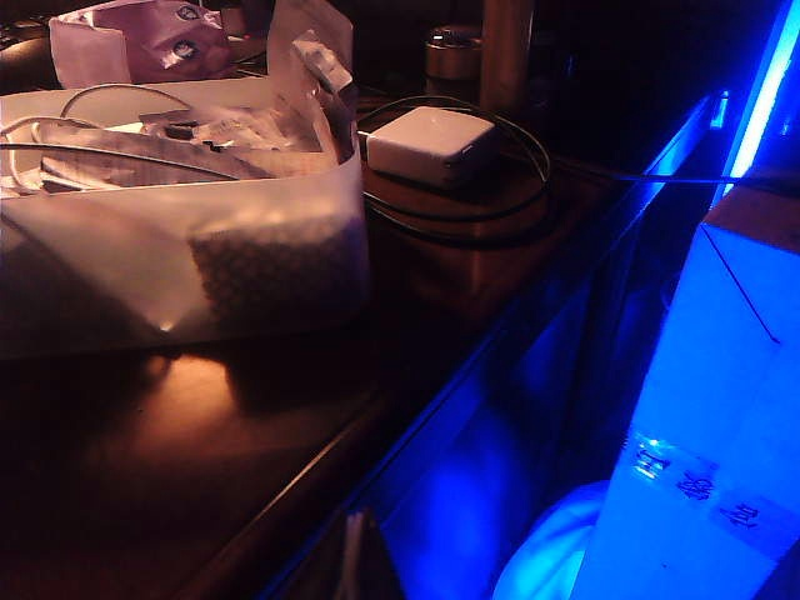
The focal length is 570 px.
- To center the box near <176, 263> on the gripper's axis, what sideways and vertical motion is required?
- To center the box near <176, 263> on the tool axis, the gripper moves 9.8 centimetres left and 3.9 centimetres down.
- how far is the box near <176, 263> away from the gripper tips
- From the end effector fingertips to the box near <176, 263> it is 19.4 centimetres.
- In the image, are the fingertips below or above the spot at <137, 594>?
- In the image, the fingertips are above the spot at <137, 594>.
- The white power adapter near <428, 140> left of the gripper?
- no
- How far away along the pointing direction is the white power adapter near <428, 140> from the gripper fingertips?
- Looking down the gripper's axis, the fingertips are behind the white power adapter near <428, 140> by 35.0 centimetres.
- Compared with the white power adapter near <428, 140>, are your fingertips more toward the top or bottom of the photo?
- The fingertips are nearer the bottom of the photo than the white power adapter near <428, 140>.
